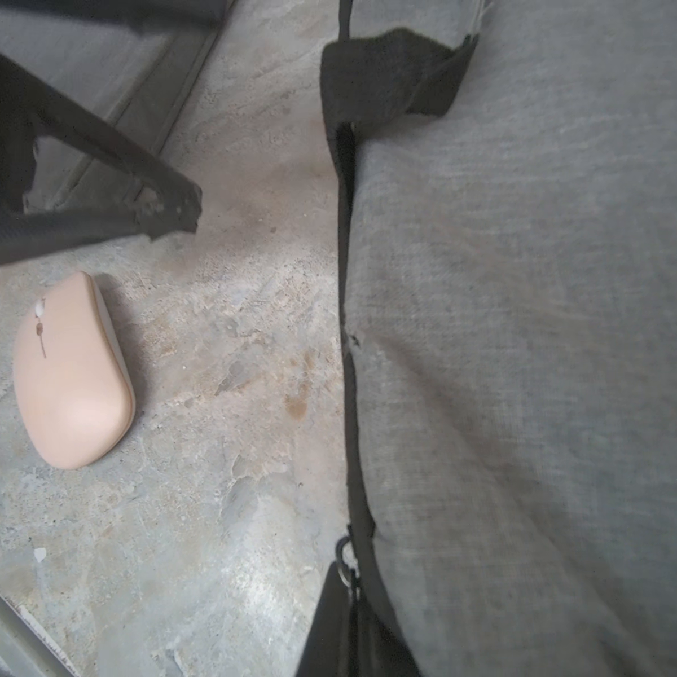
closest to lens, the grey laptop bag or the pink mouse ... the grey laptop bag
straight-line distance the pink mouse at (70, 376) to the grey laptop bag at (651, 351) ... 9 in
